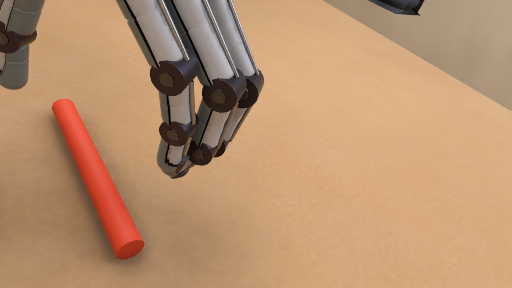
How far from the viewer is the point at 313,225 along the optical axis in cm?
25.9

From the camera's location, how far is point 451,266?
0.269 m

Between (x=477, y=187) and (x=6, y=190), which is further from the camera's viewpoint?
(x=477, y=187)

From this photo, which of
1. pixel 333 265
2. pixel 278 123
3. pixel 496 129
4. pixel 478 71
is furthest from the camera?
pixel 478 71

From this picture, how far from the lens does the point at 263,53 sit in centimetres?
50.8

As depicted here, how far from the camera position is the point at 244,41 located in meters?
0.155

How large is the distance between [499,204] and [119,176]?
0.372 m

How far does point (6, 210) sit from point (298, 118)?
27.2 centimetres

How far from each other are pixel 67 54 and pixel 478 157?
490 mm

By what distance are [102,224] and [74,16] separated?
1.057 ft

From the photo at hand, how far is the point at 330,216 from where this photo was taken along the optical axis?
0.893 ft

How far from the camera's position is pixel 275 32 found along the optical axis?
1.984 feet

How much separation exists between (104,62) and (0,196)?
0.190 meters

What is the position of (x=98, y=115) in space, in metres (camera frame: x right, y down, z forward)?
(-0.128, -0.023, 0.285)

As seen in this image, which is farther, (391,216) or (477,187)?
(477,187)

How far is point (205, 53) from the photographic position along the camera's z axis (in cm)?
13.5

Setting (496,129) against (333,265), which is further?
(496,129)

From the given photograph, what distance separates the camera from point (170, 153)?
0.150 m

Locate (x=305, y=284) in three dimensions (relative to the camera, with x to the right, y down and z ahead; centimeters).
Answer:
(3.1, 8.7, 21.6)

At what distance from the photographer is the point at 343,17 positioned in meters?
0.870

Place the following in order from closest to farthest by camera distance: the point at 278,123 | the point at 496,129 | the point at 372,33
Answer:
the point at 278,123 → the point at 496,129 → the point at 372,33

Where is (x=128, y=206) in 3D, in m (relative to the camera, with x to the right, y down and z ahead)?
(-0.081, 0.040, 0.222)

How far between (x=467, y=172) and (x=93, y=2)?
0.515 m
